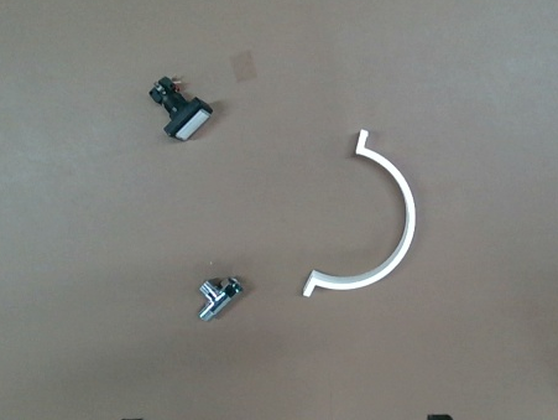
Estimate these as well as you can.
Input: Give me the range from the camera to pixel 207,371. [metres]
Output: 0.585
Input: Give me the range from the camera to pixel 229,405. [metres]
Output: 0.586
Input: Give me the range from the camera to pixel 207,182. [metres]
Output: 0.561
